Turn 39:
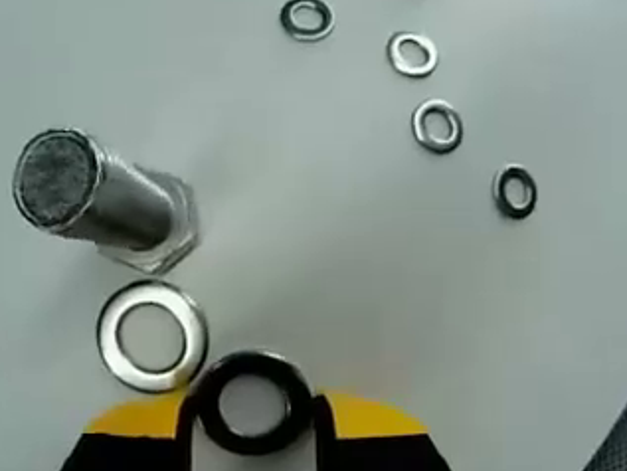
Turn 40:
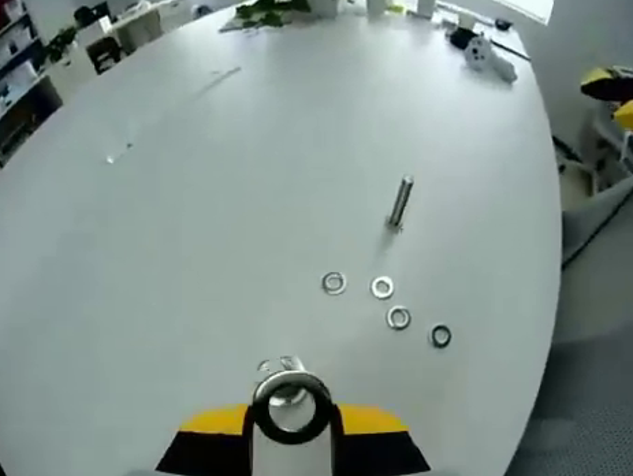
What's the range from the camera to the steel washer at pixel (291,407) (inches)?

It's 7.2 in away.

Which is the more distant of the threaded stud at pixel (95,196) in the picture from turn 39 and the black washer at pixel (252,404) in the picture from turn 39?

The black washer is the more distant one.

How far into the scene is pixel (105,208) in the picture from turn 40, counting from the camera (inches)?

I'd estimate 11.6 in.

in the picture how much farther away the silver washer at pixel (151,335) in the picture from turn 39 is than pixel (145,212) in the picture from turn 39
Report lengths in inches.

The silver washer at pixel (151,335) in the picture from turn 39 is farther by 1.3 in.

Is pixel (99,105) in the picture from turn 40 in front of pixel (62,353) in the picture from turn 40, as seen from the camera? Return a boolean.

False

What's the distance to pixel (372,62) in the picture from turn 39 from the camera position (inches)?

Maybe 5.5 in.

